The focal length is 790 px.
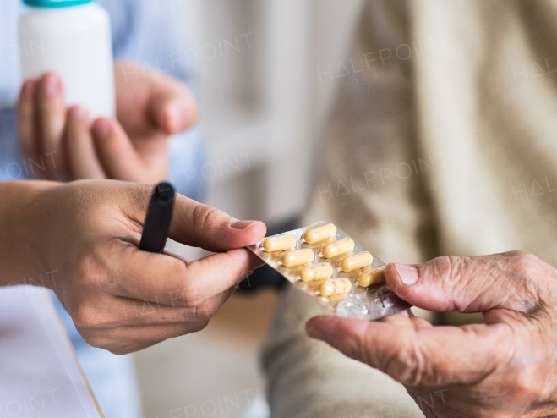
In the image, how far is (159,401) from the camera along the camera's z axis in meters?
1.84

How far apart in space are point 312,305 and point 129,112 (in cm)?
30

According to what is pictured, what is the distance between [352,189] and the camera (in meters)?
0.88

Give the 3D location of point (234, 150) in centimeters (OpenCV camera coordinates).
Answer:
(-11, -15, 211)

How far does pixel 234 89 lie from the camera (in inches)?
88.9

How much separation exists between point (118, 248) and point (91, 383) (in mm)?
592

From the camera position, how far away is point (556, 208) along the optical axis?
82 cm

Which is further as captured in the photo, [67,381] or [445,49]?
[445,49]

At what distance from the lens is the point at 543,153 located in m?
0.83

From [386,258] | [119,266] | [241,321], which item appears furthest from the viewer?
[241,321]

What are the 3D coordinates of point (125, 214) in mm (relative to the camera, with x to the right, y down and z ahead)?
(-102, 4, 538)

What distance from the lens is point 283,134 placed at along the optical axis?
7.39ft

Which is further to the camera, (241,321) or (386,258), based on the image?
(241,321)

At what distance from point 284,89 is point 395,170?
1388 millimetres

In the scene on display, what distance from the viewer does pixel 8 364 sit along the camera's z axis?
1.75ft

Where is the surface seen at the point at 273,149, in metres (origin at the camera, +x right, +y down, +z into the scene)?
(-0.01, -0.17, 2.24)

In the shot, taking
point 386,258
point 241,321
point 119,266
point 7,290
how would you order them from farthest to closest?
point 241,321 > point 386,258 > point 7,290 > point 119,266

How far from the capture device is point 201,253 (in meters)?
1.83

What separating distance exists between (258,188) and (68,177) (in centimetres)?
153

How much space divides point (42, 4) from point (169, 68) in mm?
377

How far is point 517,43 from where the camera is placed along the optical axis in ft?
2.91

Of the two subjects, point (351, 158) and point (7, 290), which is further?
point (351, 158)

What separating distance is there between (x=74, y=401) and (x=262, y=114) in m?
1.75
